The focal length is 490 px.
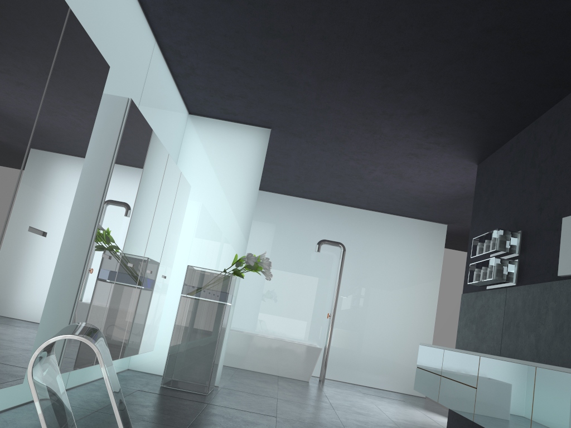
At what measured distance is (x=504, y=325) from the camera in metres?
5.44

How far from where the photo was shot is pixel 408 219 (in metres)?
11.1

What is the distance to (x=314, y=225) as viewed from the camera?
435 inches

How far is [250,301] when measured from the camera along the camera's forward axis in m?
10.7

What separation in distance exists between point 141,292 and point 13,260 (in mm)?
2621

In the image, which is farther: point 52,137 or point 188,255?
point 188,255

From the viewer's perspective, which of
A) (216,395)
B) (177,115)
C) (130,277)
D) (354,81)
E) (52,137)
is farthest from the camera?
(177,115)

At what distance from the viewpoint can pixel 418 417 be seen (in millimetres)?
7472

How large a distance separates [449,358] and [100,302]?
10.9 ft

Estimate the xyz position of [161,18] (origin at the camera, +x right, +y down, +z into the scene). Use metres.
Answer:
(-1.26, -2.10, 5.03)

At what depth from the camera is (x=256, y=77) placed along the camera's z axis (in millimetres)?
5914

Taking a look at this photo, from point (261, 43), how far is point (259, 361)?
613 cm

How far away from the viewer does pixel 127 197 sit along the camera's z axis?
437cm

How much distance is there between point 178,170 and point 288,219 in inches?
211

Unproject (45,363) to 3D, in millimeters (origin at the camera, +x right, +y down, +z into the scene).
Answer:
(-934, 540, 1923)

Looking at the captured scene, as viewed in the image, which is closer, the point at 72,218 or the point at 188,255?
the point at 72,218

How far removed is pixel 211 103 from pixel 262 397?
4075 millimetres

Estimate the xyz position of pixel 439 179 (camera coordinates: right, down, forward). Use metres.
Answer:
(2.58, -0.75, 8.26)

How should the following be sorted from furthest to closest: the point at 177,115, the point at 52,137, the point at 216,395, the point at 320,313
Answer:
1. the point at 320,313
2. the point at 177,115
3. the point at 216,395
4. the point at 52,137

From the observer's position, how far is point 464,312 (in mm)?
6725

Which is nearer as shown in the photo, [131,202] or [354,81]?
[131,202]

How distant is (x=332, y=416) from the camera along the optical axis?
617 centimetres

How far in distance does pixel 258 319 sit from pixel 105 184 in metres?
7.20
